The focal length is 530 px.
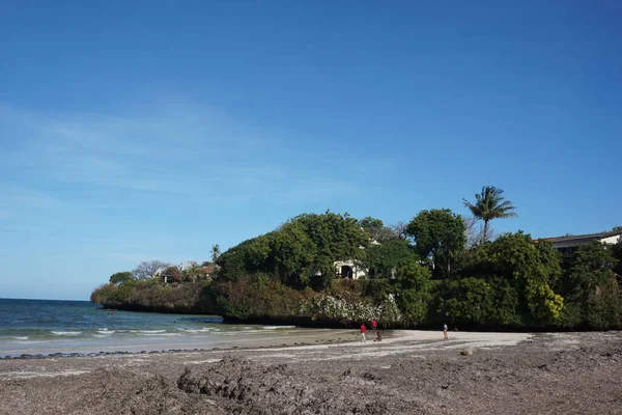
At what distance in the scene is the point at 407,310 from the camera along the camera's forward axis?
4794cm

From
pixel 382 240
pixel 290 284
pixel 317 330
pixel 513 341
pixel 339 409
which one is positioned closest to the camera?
pixel 339 409

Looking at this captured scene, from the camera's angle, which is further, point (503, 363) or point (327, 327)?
point (327, 327)

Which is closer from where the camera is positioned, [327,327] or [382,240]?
[327,327]

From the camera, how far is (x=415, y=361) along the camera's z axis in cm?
2130

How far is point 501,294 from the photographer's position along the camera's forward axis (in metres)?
43.5

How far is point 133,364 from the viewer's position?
2205 centimetres

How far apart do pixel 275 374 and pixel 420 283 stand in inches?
1405

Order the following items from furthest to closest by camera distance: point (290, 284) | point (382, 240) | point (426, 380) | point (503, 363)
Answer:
1. point (382, 240)
2. point (290, 284)
3. point (503, 363)
4. point (426, 380)

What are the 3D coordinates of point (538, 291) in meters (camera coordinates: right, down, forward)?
(18.12, 6.65, 42.50)

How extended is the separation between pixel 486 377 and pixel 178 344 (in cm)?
2305

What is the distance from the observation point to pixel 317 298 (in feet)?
176

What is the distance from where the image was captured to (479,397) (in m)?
14.2

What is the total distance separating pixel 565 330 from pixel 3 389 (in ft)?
135

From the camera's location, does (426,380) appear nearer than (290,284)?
Yes

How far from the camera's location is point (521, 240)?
44.6m

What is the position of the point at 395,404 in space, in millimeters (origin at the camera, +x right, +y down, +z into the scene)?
(1917, 4458, 12109)

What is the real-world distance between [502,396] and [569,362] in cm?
753

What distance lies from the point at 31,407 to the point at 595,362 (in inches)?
755

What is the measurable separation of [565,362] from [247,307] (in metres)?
42.0

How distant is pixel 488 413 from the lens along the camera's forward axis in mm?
12531

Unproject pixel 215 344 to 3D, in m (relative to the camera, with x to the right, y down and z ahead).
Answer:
(-6.31, 9.03, 35.09)

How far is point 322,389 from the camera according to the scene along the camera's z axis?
13.1m
